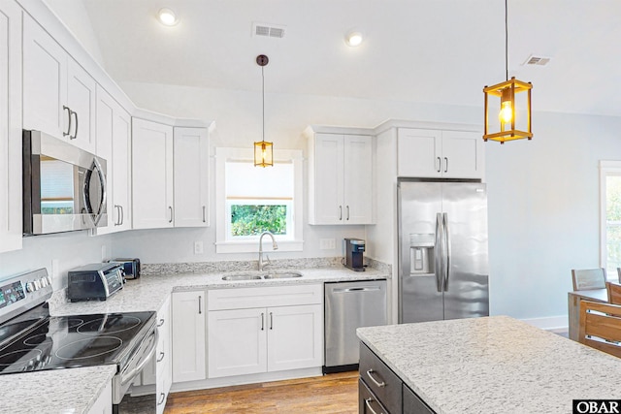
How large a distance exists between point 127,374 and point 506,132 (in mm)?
1925

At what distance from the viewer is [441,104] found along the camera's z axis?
4184 millimetres

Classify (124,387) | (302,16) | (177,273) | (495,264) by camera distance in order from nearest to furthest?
(124,387) < (302,16) < (177,273) < (495,264)

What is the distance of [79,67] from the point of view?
6.47 feet

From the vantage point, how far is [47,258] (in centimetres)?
225

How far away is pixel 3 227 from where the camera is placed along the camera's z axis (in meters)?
1.28

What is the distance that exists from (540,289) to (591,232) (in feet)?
3.45

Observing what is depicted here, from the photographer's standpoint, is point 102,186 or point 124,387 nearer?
point 124,387

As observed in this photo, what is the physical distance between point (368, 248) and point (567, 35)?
9.21 feet

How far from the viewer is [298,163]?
3.86m

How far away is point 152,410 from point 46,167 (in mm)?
1415

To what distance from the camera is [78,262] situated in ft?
8.80

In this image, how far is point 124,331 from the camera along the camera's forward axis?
5.89 ft

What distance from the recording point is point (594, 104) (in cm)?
445

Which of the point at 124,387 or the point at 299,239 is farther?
the point at 299,239

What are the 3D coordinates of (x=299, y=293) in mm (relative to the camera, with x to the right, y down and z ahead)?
(-101, 782, 3184)

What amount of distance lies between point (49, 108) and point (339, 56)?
8.20ft

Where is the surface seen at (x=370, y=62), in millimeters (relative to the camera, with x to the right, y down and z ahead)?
(594, -1439, 3498)

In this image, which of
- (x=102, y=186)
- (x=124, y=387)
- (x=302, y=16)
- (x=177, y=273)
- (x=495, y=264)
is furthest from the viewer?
(x=495, y=264)

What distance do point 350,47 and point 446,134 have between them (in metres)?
1.25

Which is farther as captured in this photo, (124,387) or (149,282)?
(149,282)

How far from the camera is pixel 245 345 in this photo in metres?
3.06

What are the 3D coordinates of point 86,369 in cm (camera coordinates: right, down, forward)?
(-86, 63, 136)
